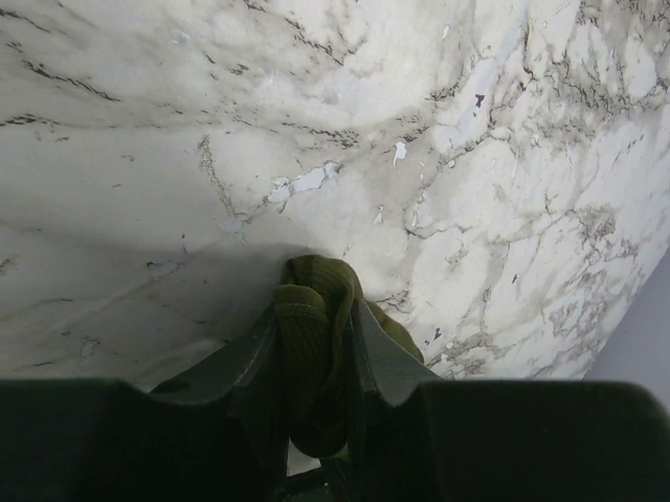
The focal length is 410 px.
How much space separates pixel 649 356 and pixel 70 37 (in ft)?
2.515

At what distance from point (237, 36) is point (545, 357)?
44.9cm

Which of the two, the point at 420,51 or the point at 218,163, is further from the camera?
the point at 420,51

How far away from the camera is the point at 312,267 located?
0.146 m

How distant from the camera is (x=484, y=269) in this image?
250 mm

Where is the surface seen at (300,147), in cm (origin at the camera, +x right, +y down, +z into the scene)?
(-1.2, -3.4, 13.0)

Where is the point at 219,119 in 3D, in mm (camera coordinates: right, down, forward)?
(-32, -37, 110)

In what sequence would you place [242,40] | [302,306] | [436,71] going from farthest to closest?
1. [436,71]
2. [302,306]
3. [242,40]

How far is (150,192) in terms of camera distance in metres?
0.108

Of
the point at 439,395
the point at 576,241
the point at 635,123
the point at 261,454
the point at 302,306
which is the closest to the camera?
the point at 439,395

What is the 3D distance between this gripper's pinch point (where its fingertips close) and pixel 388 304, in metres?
0.063

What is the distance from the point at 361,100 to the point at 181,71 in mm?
59

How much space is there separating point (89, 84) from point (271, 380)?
0.253 feet

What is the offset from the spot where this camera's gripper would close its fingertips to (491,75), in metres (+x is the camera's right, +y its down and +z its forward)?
(0.071, -0.095, 0.022)

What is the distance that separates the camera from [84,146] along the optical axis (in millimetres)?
94

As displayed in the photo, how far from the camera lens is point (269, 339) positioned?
0.101 metres

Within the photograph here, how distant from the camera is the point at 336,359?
12.5 centimetres

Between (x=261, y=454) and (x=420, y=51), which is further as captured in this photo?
(x=420, y=51)

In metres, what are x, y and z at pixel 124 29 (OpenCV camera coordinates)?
(-0.047, -0.049, 0.088)

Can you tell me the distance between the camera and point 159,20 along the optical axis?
0.300ft

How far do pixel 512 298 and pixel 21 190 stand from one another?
292mm

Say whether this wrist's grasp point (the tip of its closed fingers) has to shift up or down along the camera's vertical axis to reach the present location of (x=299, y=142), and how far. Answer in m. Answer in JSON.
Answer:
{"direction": "up", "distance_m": 0.054}

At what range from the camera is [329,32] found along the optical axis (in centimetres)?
11.8

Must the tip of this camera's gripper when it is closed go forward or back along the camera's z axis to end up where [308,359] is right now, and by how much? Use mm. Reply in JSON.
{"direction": "back", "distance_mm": 25}

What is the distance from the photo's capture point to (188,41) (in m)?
0.097

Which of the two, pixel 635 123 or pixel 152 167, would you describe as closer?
pixel 152 167

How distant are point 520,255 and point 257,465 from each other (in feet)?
0.802
